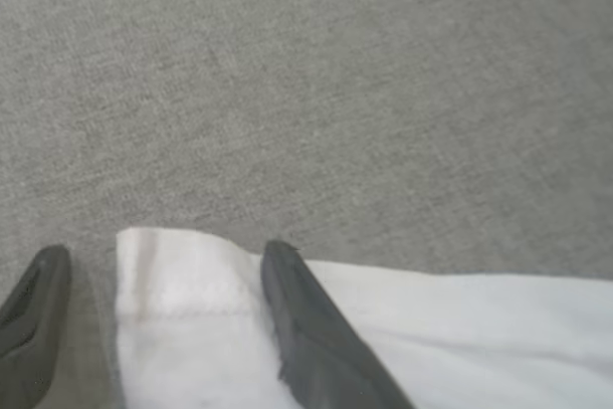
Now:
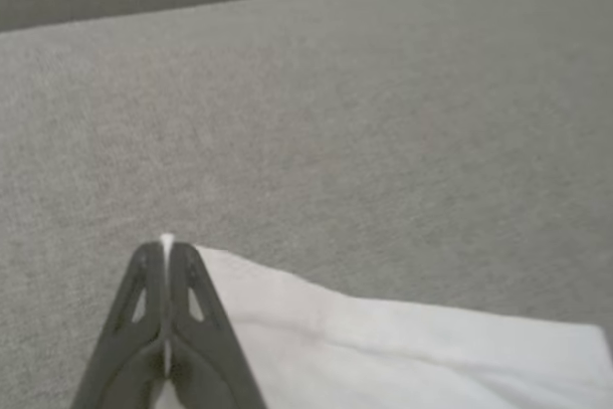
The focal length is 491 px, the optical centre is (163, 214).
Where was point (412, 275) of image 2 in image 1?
[529, 235]
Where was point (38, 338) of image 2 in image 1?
hidden
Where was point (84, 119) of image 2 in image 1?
[67, 50]
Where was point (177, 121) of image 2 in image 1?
[188, 42]
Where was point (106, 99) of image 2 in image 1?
[94, 23]
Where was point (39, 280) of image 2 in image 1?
[12, 267]
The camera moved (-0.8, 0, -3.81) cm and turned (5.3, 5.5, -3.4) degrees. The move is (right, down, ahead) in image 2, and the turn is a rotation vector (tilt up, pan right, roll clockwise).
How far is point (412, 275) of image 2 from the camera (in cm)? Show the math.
Same point in image 1: (529, 235)
Lens distortion: too large to triangulate
Depth ≈ 14.3 cm
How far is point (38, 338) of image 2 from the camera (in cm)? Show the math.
Same point in image 1: hidden, so can't triangulate
Depth ≈ 12.9 cm
